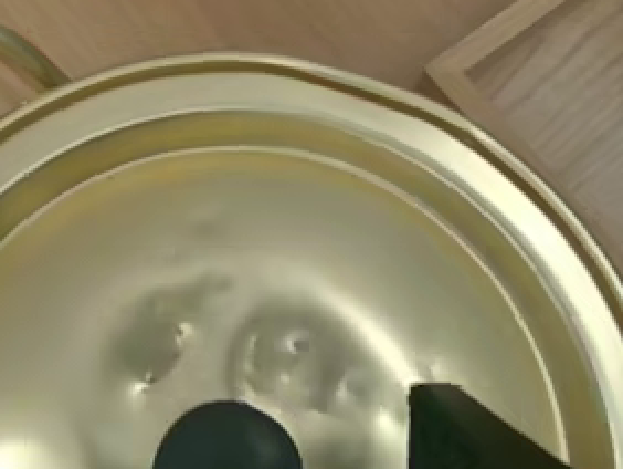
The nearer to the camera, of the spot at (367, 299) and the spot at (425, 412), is the spot at (425, 412).
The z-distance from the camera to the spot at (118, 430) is 162 mm.
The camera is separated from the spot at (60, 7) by 262 mm.
